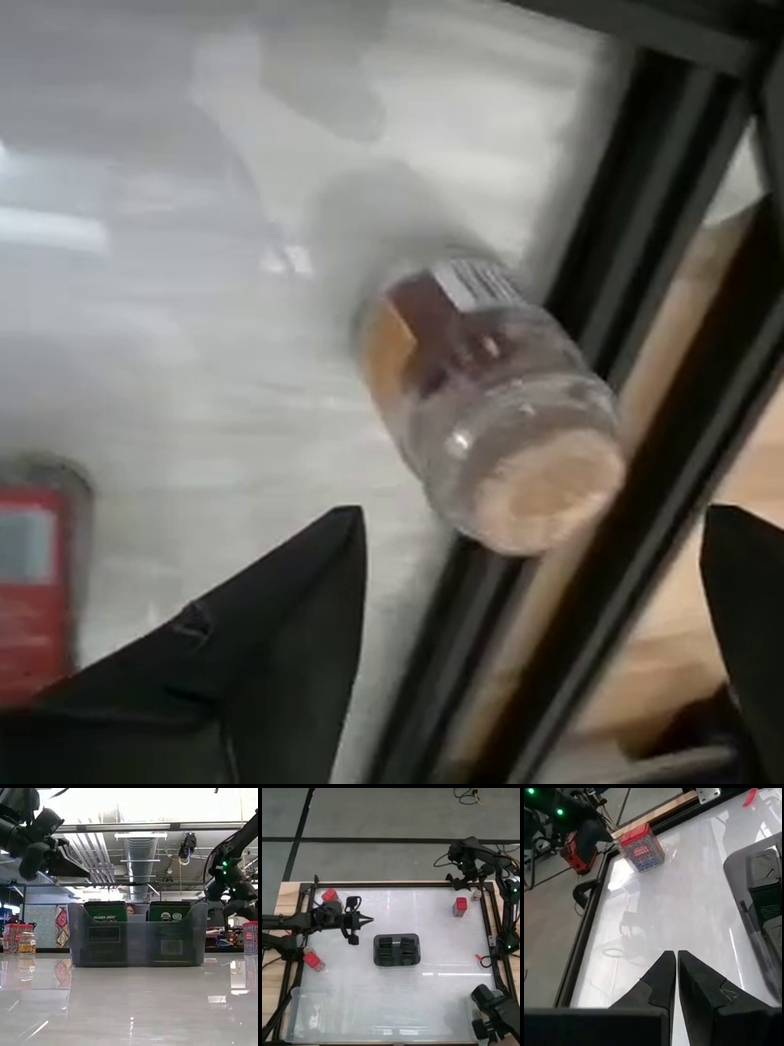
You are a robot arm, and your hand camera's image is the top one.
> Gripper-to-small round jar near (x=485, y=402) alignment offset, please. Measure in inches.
0.4 in left, 0.5 in up
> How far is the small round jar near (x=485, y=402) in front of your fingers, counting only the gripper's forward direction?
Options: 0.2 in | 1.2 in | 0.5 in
1.2 in
